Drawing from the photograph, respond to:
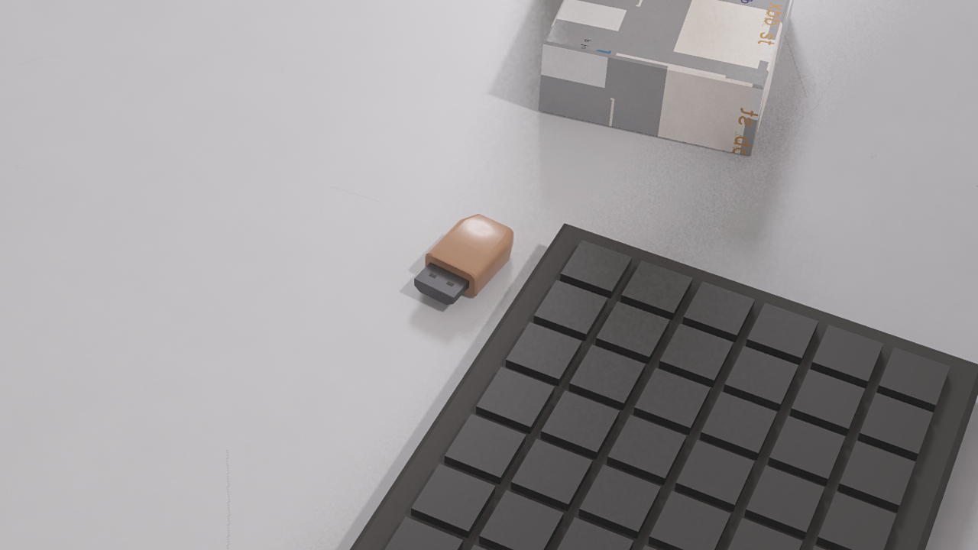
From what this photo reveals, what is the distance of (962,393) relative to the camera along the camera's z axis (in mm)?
449

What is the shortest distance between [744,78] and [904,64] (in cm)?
8.8

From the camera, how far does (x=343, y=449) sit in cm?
44.4

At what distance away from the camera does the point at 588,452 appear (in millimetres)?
427

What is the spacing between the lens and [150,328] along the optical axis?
1.556 ft

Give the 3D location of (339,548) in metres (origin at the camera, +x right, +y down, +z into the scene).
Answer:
(-0.039, 0.071, 0.421)

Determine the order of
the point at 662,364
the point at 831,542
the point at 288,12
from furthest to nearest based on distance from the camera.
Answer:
1. the point at 288,12
2. the point at 662,364
3. the point at 831,542

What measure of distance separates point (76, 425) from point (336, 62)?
0.584 ft

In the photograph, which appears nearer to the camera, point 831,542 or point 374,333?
point 831,542

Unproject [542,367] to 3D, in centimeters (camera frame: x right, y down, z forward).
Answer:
(1.5, 2.5, 44.6)

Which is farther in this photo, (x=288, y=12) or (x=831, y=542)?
(x=288, y=12)

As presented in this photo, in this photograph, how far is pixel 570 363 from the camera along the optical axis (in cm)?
44.9

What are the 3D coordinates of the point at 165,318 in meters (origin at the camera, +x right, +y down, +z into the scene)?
(-0.095, 0.013, 0.477)

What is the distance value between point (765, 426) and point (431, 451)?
89 millimetres

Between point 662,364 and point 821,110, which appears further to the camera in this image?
point 821,110

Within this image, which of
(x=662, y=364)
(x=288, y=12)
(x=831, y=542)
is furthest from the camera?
(x=288, y=12)

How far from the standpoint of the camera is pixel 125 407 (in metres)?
0.452

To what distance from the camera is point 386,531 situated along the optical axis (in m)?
0.408

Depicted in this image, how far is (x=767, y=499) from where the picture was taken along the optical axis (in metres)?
0.416

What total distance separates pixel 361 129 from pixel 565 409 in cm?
15.0

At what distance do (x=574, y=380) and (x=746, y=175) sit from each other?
0.125 metres

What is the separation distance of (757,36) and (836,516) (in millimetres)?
188

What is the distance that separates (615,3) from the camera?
54.9 cm
